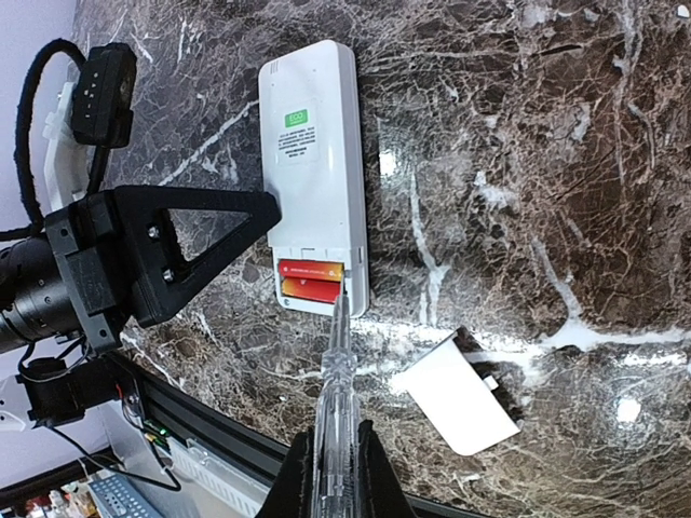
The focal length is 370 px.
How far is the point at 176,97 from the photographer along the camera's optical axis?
26.3cm

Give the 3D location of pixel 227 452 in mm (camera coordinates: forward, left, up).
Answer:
(303, 101, -180)

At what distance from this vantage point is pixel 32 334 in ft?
0.48

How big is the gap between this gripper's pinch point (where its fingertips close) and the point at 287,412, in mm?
156

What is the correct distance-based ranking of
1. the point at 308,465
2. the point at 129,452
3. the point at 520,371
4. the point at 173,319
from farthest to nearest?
the point at 129,452
the point at 173,319
the point at 520,371
the point at 308,465

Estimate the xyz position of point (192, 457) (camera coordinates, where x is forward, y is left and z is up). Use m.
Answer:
(0.339, 0.153, -0.212)

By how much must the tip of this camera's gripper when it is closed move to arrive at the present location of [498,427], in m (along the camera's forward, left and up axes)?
(0.047, -0.072, -0.022)

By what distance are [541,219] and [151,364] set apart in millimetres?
392

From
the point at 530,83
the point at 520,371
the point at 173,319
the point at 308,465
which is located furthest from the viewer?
the point at 173,319

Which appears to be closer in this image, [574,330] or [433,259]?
[574,330]

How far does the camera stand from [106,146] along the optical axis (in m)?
0.15

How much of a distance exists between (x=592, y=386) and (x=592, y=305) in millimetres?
36

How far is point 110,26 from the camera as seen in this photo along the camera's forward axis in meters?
0.35

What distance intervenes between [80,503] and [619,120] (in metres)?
3.83

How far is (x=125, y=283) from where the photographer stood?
0.15 m

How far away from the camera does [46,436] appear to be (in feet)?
1.64

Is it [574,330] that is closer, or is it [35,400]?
[574,330]

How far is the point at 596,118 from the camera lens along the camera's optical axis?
10.9cm

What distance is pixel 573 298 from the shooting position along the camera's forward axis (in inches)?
4.95

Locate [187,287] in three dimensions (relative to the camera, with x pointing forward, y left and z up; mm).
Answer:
(163, 69, -13)

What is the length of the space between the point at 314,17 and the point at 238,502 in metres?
0.41

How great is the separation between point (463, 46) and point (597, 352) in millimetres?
140

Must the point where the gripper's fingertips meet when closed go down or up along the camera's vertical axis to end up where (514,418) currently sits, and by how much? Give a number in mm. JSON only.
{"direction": "down", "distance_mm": 21}

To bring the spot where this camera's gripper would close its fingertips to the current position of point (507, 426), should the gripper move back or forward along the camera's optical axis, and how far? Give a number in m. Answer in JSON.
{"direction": "forward", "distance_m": 0.044}

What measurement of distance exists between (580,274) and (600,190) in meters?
0.03

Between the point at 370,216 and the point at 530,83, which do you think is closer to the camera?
the point at 530,83

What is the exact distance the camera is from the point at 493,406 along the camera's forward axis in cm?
14.1
